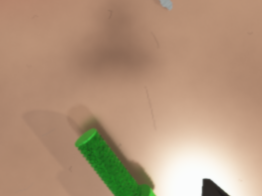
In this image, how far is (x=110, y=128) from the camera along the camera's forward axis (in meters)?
0.245

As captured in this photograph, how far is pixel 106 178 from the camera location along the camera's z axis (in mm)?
231

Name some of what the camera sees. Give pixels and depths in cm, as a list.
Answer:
- bolt [120, 183]: 23.1 cm

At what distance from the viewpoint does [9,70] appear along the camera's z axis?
0.752 feet

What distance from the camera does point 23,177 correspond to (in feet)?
0.826
